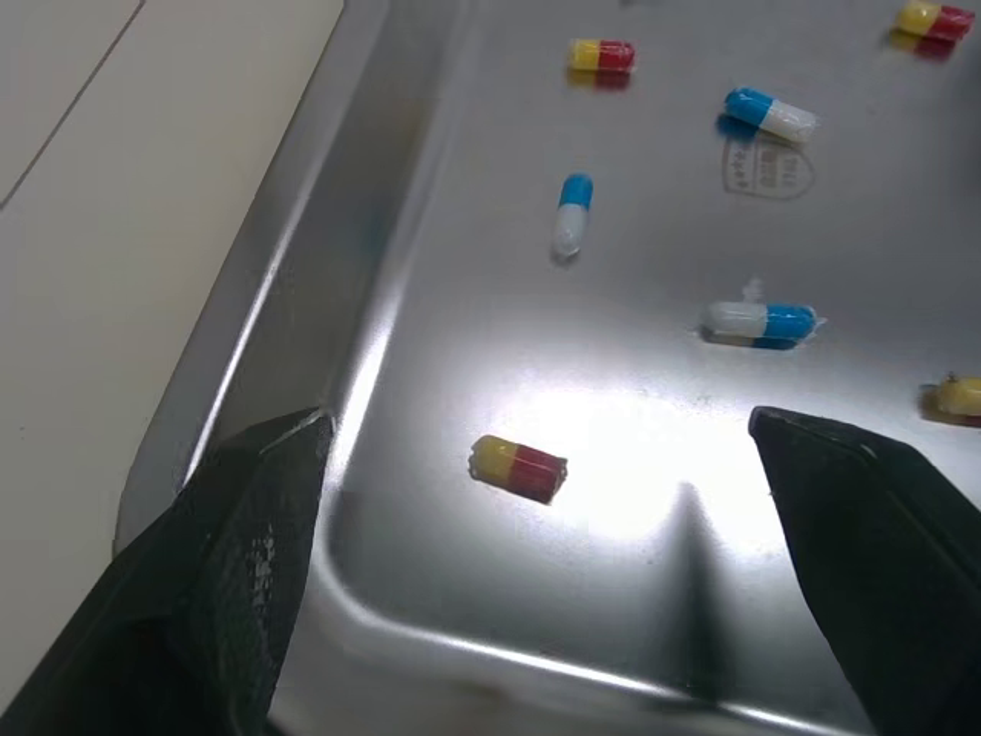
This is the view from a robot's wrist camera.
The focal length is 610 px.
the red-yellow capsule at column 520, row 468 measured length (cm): 1.9
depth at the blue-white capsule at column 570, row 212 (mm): 146
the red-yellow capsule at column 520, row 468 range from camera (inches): 4.8
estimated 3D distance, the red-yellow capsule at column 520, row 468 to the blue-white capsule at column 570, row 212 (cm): 6.4
